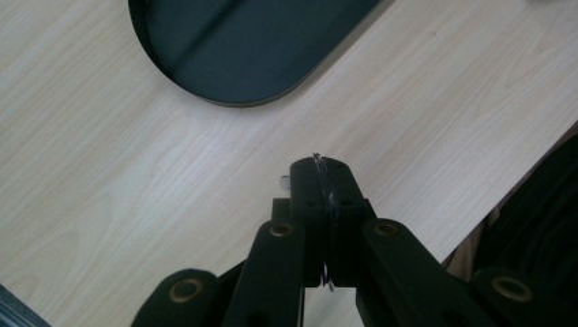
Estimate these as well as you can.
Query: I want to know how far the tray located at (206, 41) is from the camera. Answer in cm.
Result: 24.4 cm
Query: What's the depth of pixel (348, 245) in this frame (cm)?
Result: 8.1 cm
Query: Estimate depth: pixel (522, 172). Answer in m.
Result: 0.267 m
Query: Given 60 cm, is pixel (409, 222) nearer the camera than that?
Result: yes
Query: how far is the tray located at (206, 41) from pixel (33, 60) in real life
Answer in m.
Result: 0.140 m
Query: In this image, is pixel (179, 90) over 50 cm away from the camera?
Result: no
